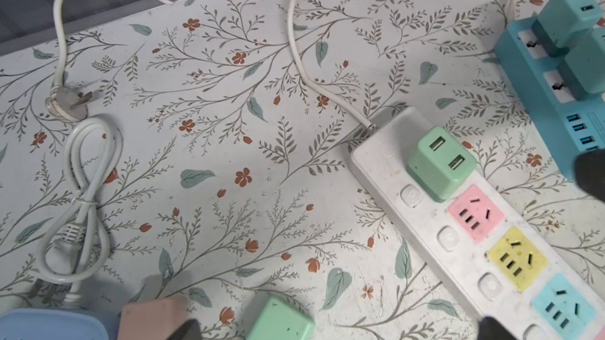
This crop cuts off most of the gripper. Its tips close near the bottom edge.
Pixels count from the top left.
the teal power strip side relative to gripper (left/right) = right
the teal power strip offset from fingertips along pointing direction = 20.0 centimeters
the green adapter at (441, 163) left or right of hand = right
TCP lateral offset to the plug at (601, 58) = right by 21.9 centimeters
the light blue socket cube at (561, 305) horizontal side vs hand = right
